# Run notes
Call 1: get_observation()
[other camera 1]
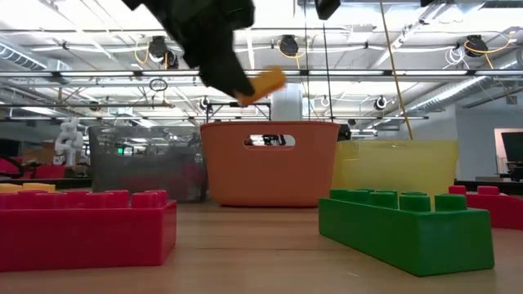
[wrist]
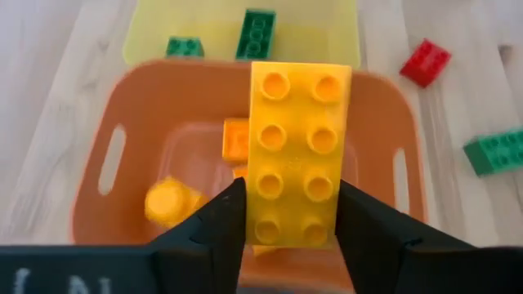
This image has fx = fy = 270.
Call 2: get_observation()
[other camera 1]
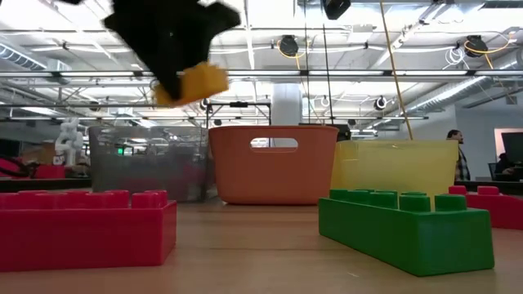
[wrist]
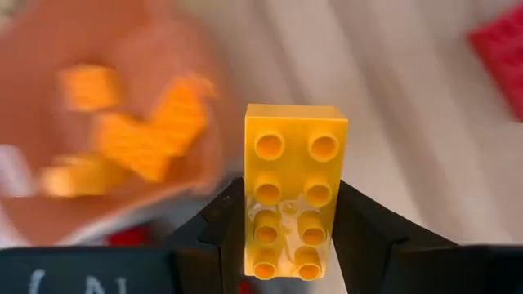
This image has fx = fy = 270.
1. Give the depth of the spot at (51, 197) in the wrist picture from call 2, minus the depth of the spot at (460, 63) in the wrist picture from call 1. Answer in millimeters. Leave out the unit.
-53
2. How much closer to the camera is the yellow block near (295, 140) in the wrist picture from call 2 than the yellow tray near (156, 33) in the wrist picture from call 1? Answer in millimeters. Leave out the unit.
208
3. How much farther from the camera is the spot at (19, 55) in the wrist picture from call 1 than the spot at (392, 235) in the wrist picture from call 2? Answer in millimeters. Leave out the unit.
219
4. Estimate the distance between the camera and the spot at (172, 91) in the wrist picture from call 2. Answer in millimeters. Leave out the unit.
195
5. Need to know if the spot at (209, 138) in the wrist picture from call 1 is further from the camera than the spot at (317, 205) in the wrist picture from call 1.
yes
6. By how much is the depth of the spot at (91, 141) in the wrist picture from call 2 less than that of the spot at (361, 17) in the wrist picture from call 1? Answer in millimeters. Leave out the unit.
42
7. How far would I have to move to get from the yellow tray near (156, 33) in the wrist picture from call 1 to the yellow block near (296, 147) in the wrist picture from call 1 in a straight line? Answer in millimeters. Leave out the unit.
268
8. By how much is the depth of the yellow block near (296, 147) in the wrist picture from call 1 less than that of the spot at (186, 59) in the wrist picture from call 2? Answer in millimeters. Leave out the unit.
116
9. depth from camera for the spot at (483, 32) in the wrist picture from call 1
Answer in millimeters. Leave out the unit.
283
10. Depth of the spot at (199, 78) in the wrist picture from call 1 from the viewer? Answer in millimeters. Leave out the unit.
197
